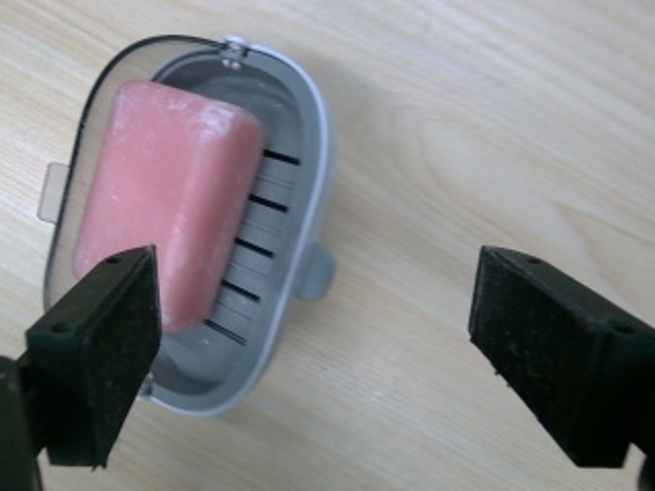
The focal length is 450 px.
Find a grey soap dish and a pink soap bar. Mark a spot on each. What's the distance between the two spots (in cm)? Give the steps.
Grey soap dish: pixel (213, 356), depth ≈ 17.4 cm
Pink soap bar: pixel (183, 140), depth ≈ 16.0 cm
Difference in the image plane ≈ 8.2 cm
Depth difference = 17.4 - 16.0 = 1.4 cm
Straight-line distance = √(difference in the image plane² + depth difference²) = √(8.2² + 1.4²) = 8.3 cm
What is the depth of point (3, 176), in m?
0.21
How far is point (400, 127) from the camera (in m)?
0.19
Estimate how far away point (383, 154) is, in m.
0.19
